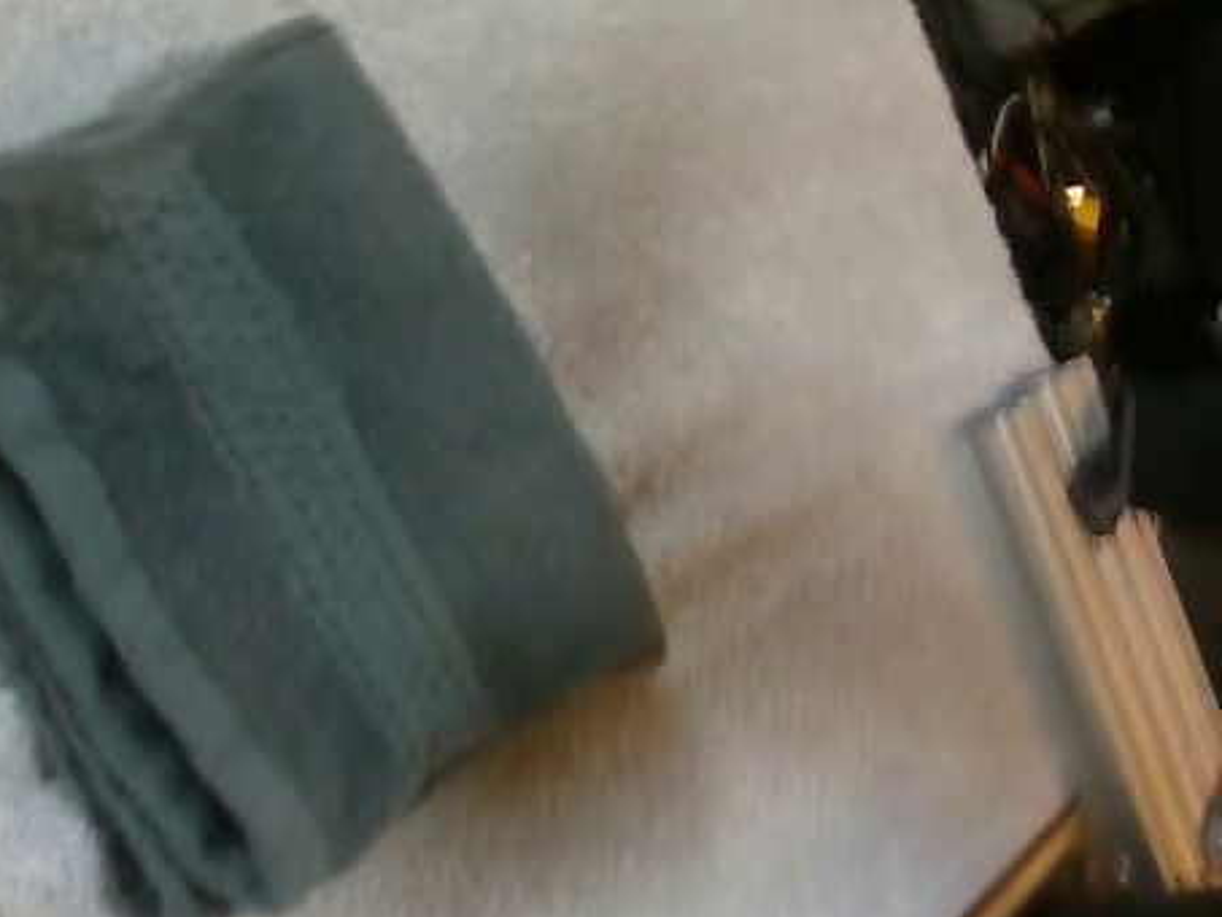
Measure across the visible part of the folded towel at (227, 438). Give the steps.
Physical span ≈ 14.0 cm
Edge pixels: (60, 134), (421, 791)
Span in the image = sqrt((421 - 60)^2 + (791 - 134)^2) = 750 px
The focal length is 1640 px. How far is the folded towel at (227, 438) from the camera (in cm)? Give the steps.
Depth = focal length * physical span / span in the image = 1640 * 14.0 / 750 = 30.6 cm
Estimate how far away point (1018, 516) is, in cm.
50.4
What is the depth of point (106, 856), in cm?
29.3
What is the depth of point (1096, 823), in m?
0.52
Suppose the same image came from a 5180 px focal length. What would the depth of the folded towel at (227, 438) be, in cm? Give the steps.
Depth = focal length * physical span / span in the image = 5180 * 14.0 / 750 = 96.7 cm
